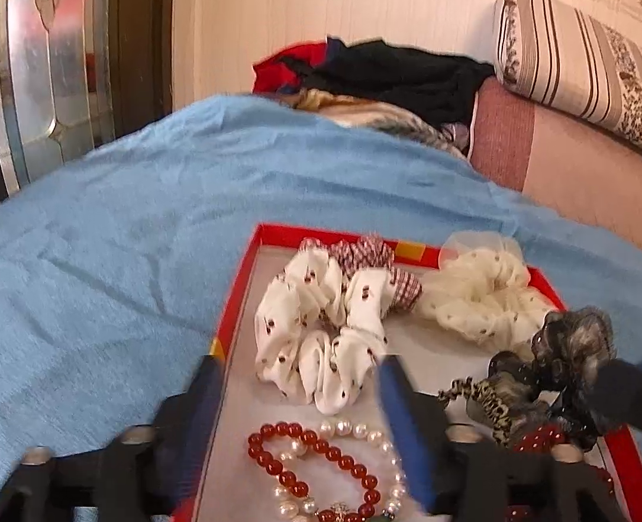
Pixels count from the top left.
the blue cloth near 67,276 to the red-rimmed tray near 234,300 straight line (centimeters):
15.1
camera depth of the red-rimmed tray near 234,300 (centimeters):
22.0
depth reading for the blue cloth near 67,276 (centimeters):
24.0
